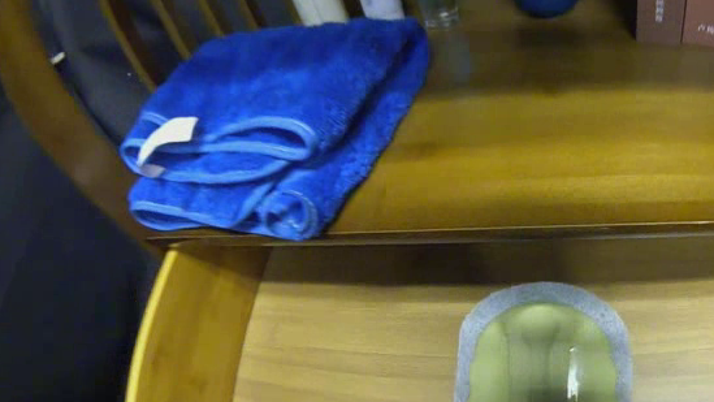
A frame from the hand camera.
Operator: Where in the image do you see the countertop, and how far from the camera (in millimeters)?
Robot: 610,138, 191 millimeters
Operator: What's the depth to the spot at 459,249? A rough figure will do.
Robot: The spot at 459,249 has a depth from the camera of 316 millimeters.
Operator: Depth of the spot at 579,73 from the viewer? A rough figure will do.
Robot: The spot at 579,73 appears at a camera distance of 241 millimeters.
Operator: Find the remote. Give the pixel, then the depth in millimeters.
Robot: I don't see a remote.
